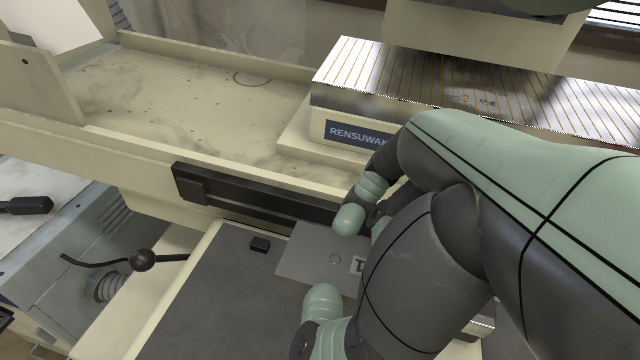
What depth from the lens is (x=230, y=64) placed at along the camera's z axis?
1.894 feet

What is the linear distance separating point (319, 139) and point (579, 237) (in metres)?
0.358

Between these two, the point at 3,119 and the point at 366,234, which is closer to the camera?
the point at 366,234

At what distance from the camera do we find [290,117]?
19.30 inches

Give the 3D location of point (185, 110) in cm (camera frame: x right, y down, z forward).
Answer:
(-20.3, -10.5, 48.2)

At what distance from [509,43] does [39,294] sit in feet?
3.555

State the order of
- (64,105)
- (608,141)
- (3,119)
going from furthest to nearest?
(3,119) → (64,105) → (608,141)

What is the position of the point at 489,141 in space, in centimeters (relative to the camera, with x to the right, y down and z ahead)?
(4.9, -1.1, 9.2)

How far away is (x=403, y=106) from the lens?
0.346 metres

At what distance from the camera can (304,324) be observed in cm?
15.0

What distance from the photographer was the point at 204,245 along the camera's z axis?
1.275 feet

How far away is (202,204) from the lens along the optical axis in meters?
0.402

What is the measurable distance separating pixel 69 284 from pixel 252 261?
0.685 metres

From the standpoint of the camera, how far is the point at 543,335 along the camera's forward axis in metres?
0.064

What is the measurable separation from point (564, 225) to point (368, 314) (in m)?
0.062

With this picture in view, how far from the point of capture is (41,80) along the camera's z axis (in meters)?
0.366

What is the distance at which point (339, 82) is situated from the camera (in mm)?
358

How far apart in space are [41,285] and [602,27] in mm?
1599

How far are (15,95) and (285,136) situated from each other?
33.8 centimetres

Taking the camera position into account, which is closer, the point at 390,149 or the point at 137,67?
the point at 390,149

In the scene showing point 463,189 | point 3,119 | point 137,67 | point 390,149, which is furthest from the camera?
point 137,67

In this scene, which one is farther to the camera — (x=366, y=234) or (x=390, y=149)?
(x=366, y=234)

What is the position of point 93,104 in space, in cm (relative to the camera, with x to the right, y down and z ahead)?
(-33.7, -11.2, 47.5)
